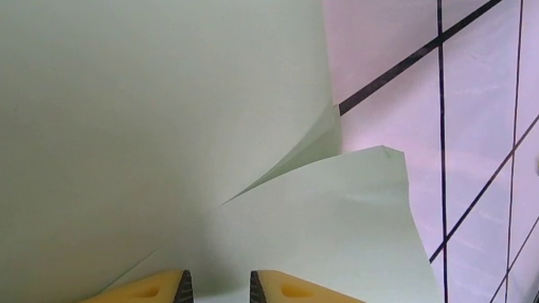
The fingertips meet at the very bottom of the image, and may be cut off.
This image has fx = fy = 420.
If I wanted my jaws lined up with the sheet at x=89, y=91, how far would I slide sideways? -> Left 2 centimetres
